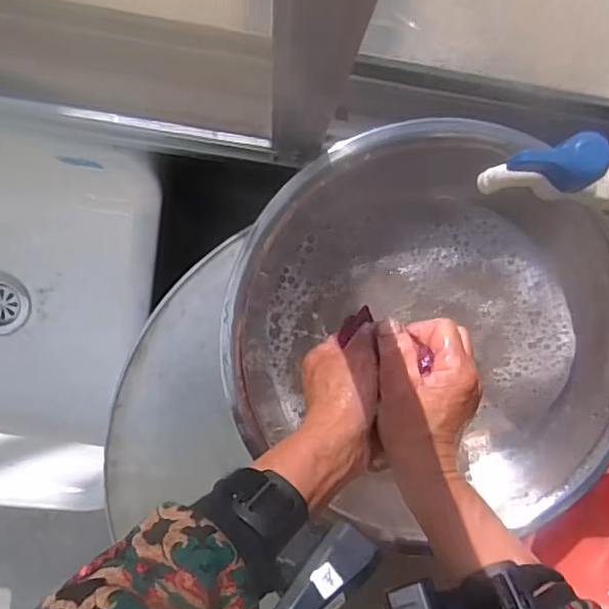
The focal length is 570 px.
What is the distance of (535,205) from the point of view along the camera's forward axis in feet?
1.595

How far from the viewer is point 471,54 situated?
3.808 feet

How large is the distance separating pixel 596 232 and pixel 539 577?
0.911 ft

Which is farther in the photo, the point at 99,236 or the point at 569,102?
the point at 99,236

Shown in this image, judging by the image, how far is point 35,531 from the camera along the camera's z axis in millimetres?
1104

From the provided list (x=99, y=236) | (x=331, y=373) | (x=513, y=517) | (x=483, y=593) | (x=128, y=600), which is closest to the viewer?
(x=128, y=600)

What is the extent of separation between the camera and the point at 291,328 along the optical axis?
19.27 inches

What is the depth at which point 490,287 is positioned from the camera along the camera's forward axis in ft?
1.662

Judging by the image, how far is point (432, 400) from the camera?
360 mm

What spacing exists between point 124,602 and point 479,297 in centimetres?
37.7

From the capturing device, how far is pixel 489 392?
0.512 m

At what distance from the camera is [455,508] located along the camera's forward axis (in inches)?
13.46

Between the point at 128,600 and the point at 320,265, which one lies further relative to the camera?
the point at 320,265

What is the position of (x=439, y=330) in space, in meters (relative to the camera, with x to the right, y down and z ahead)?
(0.093, 0.020, 0.383)

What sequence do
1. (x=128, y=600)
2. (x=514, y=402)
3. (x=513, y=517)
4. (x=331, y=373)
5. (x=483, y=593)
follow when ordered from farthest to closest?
1. (x=514, y=402)
2. (x=513, y=517)
3. (x=331, y=373)
4. (x=483, y=593)
5. (x=128, y=600)

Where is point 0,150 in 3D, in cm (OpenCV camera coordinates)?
(-39.2, -19.3, 78.9)

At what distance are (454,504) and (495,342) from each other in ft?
0.673

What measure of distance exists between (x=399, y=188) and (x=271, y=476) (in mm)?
275

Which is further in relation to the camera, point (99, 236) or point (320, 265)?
point (99, 236)

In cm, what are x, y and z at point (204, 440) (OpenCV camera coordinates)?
(-9.0, 12.8, 52.1)

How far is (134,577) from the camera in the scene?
0.268 metres

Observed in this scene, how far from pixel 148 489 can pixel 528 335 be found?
0.375 meters

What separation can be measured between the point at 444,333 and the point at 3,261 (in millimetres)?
714
